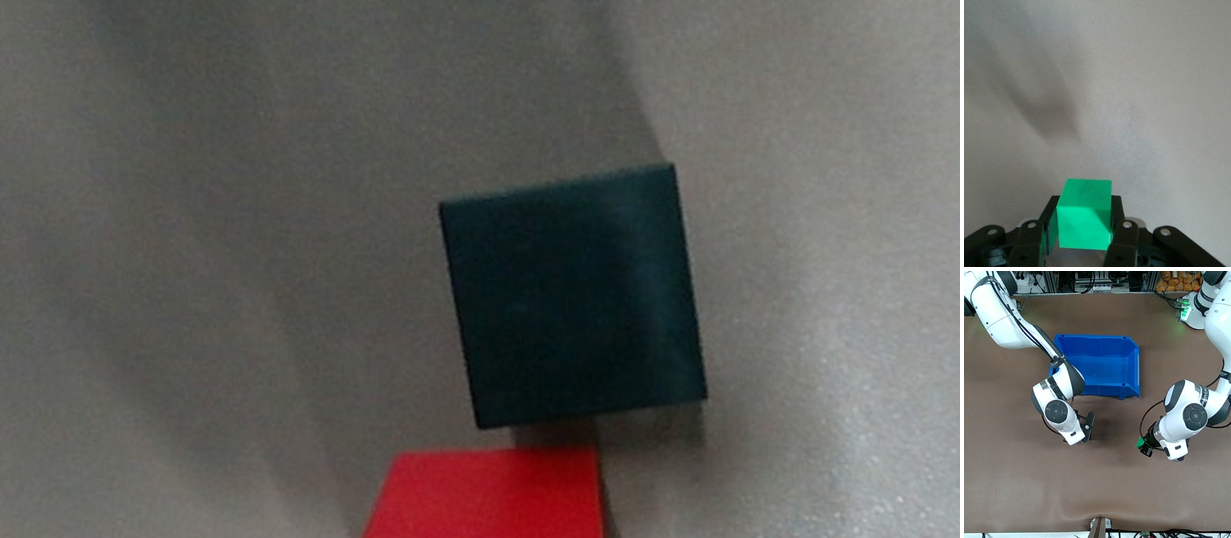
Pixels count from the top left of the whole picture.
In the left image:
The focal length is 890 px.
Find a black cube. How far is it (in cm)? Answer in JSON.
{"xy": [573, 291], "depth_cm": 13.5}
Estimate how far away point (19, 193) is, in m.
0.17
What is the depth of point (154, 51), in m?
0.17
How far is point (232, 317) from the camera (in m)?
0.17
